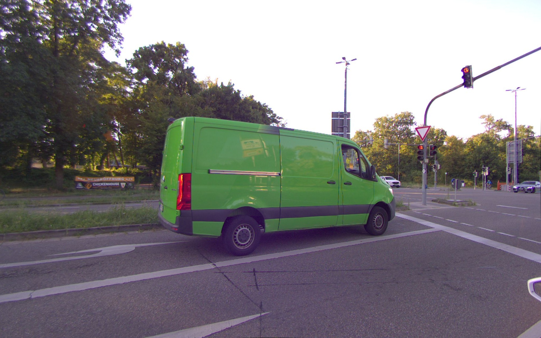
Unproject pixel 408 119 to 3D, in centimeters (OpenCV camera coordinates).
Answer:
(3710, -1344, 7562)

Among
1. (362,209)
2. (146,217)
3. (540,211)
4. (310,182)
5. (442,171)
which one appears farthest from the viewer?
(442,171)

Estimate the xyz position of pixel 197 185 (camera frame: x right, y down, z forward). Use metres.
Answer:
(-1.22, 0.23, 4.52)

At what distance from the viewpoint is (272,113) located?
66320 mm

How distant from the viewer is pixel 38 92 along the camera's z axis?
16.7m

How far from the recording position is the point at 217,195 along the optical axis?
4650mm

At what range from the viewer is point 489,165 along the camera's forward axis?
56446 mm

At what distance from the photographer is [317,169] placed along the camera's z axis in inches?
231

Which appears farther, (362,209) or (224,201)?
(362,209)

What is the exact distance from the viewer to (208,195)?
460cm

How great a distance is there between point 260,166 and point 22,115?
17.7 metres

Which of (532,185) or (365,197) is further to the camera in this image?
(532,185)

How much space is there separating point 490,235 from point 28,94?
79.7 ft

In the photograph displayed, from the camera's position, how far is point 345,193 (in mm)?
6228

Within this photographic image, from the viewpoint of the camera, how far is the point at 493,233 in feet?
22.5

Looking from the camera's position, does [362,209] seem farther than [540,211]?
No

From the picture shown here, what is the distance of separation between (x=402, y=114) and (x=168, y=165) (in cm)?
8427

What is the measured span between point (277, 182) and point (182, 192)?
5.90 feet

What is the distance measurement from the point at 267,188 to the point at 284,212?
1.83ft

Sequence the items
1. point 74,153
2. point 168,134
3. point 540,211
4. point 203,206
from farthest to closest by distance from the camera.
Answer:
point 74,153 > point 540,211 > point 168,134 > point 203,206

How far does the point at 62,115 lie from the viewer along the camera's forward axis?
1827cm

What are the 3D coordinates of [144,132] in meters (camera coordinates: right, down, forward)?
(-10.34, -3.00, 22.40)

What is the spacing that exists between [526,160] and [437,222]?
244ft
